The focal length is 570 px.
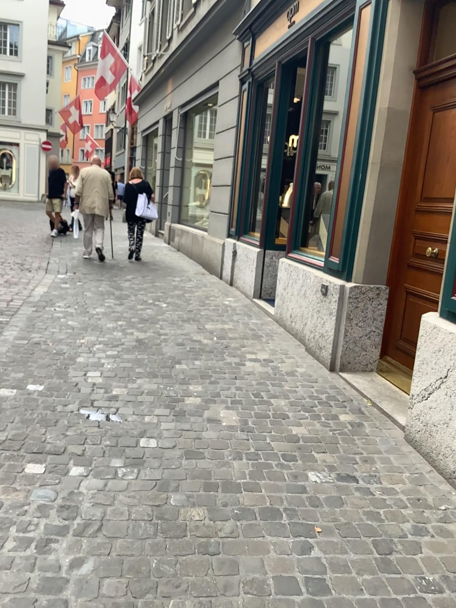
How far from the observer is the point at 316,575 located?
6.56 ft

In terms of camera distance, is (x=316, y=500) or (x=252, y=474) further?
(x=252, y=474)

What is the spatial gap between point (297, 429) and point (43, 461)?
1.39m

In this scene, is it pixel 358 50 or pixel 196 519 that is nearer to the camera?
pixel 196 519

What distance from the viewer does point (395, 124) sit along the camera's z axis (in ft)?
13.0

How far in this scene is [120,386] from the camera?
3.60 meters

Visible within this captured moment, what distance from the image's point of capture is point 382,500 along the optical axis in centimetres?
252

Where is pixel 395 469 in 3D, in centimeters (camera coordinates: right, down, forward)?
(83, 82, 282)

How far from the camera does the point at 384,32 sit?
386cm

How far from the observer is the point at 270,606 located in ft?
6.05

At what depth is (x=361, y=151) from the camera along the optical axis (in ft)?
13.5

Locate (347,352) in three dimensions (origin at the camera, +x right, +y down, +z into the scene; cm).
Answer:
(89, 36, 425)

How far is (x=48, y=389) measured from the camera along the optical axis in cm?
345

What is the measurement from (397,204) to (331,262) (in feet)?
2.19

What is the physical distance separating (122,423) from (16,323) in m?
2.18

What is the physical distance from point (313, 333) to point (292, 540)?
2650 mm

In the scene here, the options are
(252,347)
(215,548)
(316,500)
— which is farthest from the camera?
(252,347)

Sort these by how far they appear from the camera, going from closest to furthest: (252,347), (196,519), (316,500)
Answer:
(196,519), (316,500), (252,347)

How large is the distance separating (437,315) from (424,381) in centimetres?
36

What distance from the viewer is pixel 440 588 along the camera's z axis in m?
1.99

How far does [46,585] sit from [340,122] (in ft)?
12.3

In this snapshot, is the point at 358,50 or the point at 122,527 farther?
the point at 358,50

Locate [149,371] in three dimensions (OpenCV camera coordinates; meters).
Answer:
(-0.55, 0.47, 3.94)
